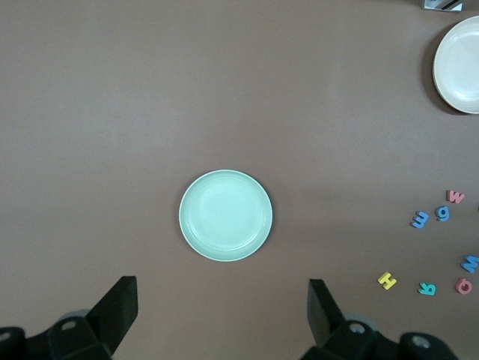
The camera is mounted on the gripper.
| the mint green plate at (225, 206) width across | 19.8 cm |
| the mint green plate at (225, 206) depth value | 63.9 cm |
